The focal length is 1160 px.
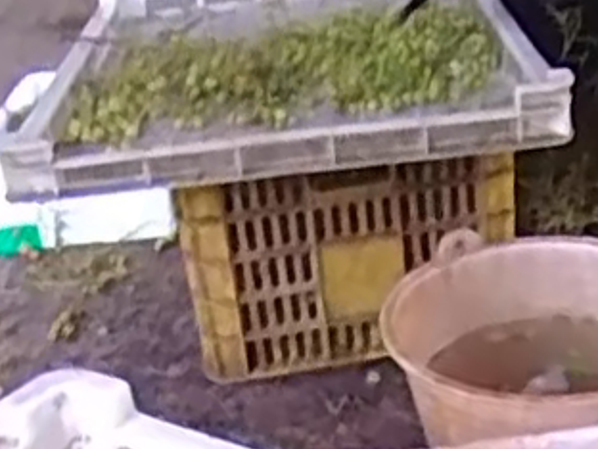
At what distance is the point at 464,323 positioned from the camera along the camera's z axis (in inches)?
47.08

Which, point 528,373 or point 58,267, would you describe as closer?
point 528,373

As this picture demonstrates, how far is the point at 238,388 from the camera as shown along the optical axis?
130.8 cm

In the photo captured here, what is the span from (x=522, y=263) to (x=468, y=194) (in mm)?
123

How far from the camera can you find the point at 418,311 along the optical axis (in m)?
1.186

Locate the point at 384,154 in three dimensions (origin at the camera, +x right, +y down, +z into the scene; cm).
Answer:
(8.2, -6.7, 111.5)

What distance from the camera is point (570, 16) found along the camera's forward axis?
1.275 metres

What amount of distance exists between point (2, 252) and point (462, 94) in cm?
79.7

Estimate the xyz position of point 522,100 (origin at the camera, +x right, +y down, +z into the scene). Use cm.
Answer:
(20.6, -11.4, 107.2)

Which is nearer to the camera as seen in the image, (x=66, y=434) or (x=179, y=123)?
(x=66, y=434)

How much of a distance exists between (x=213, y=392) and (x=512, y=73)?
48.1 cm

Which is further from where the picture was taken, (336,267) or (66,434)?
(336,267)

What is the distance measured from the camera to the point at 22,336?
148.8 centimetres

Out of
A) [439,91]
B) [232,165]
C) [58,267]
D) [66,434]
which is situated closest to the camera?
[66,434]

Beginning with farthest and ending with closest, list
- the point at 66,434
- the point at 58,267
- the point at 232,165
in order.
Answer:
the point at 58,267, the point at 232,165, the point at 66,434

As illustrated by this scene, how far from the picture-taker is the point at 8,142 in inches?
44.40

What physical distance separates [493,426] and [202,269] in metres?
0.436

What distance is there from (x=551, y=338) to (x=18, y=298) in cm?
76.7

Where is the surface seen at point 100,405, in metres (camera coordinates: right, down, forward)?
(-0.122, 0.111, 0.715)

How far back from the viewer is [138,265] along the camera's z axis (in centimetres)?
164.5

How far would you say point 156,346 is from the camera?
1.408m

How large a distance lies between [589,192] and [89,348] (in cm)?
62.7

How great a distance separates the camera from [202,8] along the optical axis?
1639mm
